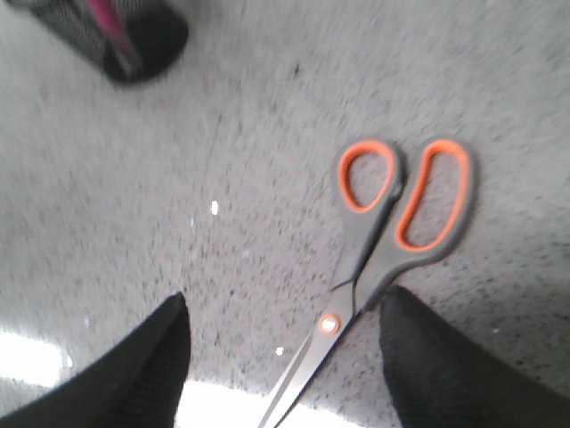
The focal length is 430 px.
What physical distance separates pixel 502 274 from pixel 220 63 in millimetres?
238

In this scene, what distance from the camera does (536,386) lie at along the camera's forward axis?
0.070m

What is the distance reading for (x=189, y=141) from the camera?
0.312 metres

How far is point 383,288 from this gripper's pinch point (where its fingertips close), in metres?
0.121

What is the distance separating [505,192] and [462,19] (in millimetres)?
117

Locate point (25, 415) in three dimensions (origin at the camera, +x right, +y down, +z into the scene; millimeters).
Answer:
(-39, 31, 66)

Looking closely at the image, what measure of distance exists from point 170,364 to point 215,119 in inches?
9.35

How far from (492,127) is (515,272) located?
0.080m

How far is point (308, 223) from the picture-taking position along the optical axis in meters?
0.259

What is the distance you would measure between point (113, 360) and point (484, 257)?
191 mm

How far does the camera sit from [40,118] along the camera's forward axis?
0.376 meters

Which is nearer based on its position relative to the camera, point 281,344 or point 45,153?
point 281,344

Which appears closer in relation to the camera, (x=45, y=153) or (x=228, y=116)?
(x=228, y=116)

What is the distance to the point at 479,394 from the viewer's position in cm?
6.7

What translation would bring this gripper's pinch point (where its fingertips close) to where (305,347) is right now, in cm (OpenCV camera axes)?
(0.9, 4.5, 11.8)

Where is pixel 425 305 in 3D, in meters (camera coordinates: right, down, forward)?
(0.031, 0.023, 0.099)

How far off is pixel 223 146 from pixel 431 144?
13.8 cm

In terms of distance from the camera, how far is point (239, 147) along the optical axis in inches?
11.61

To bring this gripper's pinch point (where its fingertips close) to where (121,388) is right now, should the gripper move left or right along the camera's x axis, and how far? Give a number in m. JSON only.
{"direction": "left", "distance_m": 0.028}

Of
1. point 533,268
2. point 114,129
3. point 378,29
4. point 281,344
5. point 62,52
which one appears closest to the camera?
point 533,268

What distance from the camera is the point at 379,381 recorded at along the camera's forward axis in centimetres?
21.8

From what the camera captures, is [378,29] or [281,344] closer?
[281,344]

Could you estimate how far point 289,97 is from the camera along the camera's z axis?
0.295 metres

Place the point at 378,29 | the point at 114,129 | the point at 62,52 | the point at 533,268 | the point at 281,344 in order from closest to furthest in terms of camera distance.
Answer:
the point at 533,268 < the point at 281,344 < the point at 378,29 < the point at 114,129 < the point at 62,52

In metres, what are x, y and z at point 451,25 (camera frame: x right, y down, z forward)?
(0.101, -0.111, 0.273)

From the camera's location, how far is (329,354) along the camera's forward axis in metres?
0.228

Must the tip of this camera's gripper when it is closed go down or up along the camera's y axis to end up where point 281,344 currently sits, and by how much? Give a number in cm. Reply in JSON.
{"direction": "down", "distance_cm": 4.5}
